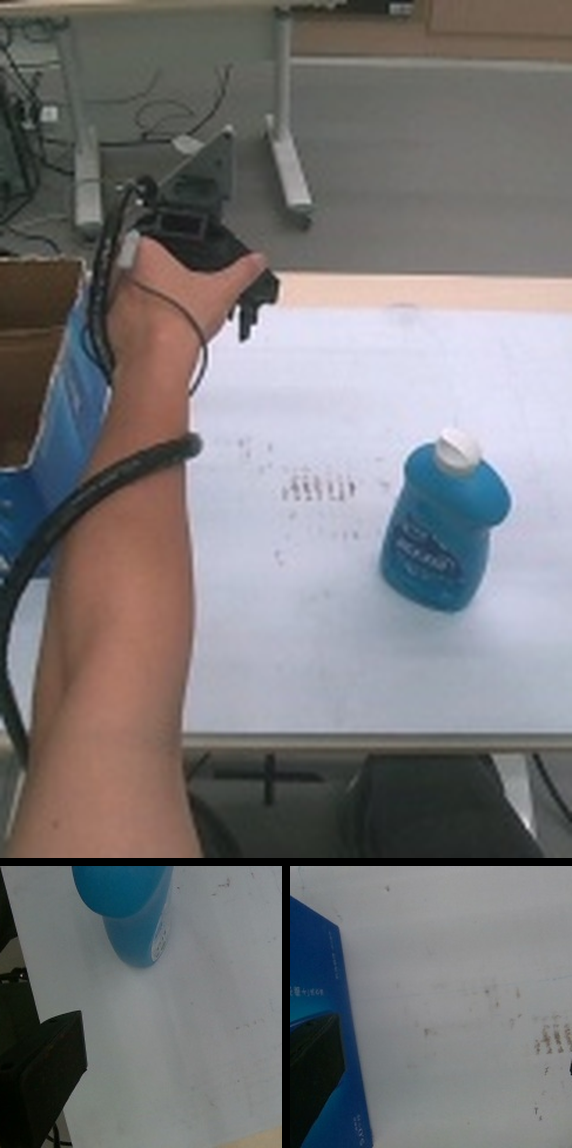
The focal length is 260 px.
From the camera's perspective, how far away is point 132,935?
18.9 centimetres

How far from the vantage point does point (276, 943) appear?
273mm

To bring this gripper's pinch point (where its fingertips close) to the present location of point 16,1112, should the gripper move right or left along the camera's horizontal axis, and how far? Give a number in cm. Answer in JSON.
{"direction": "left", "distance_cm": 5.3}

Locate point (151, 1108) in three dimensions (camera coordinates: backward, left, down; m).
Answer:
(-0.276, -0.013, 0.110)

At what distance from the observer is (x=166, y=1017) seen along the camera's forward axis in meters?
0.280

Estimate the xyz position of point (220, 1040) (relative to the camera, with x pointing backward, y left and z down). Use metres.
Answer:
(-0.273, -0.088, 0.037)

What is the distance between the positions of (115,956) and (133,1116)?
175 mm

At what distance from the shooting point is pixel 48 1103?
7.4cm

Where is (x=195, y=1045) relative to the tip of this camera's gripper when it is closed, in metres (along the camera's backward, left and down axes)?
(-0.165, -0.037, 0.036)

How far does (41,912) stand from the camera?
0.987 ft

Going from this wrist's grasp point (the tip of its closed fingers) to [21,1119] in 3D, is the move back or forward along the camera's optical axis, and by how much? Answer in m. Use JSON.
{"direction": "back", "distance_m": 0.046}

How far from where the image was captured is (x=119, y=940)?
204 millimetres

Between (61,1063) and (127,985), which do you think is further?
(127,985)

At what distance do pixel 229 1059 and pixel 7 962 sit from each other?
880 millimetres

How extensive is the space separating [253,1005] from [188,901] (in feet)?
0.453

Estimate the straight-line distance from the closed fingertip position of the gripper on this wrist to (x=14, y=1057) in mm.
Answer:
69

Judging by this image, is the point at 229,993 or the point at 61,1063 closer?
the point at 61,1063

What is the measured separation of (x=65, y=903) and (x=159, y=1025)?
0.173m

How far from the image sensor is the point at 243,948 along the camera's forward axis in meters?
0.276

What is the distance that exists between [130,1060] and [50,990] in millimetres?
118

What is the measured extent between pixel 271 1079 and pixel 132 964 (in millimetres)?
196

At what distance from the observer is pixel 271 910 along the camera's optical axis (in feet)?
0.906

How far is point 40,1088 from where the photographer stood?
7.0 centimetres

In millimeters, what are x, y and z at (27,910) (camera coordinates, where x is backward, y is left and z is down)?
(-303, 125, -108)
